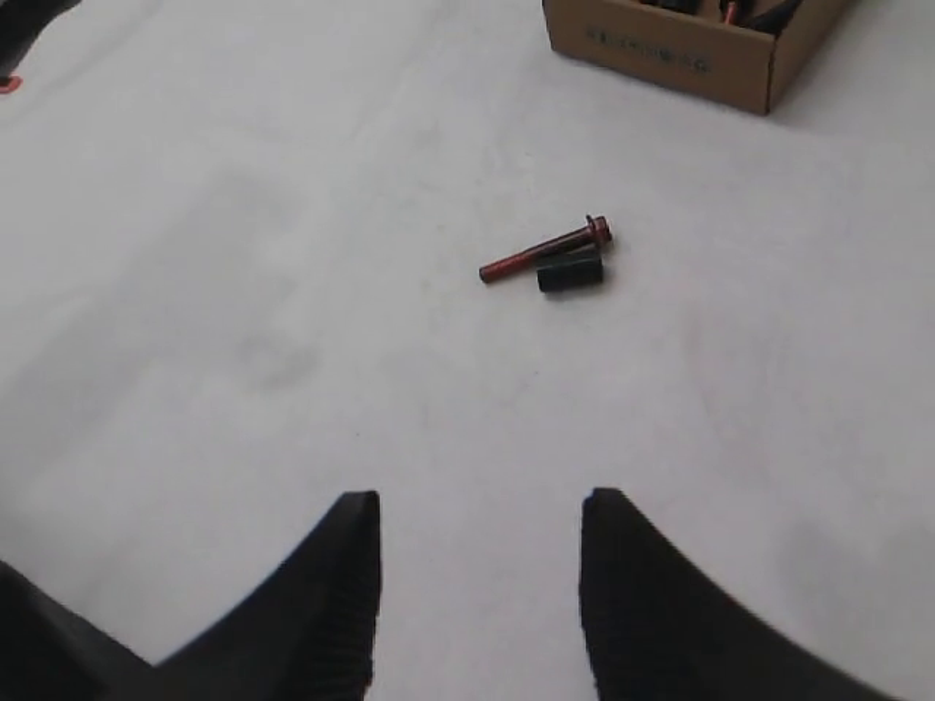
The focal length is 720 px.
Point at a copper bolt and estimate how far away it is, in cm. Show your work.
Position in the image: (595, 234)
Edge pixels: (480, 268), (608, 227)
Span in pixels = sqrt((608 - 480)**2 + (268 - 227)**2) = 134 px
Real span ~ 7.0 cm
Depth = focal length * real span / span in pixels = 720 * 7.0 / 134 = 37.6 cm
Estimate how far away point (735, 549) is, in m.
0.294
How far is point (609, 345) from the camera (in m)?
0.354
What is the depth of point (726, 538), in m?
0.297
